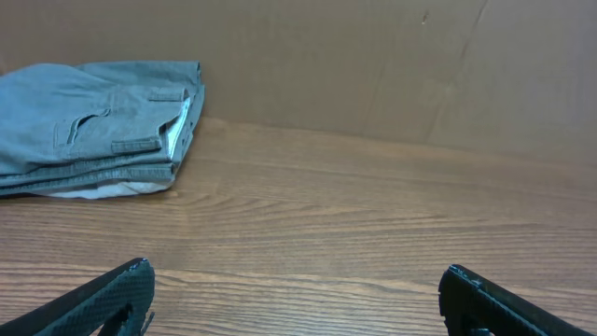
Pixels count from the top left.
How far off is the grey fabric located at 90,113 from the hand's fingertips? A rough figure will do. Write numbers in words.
Four hundred four millimetres.
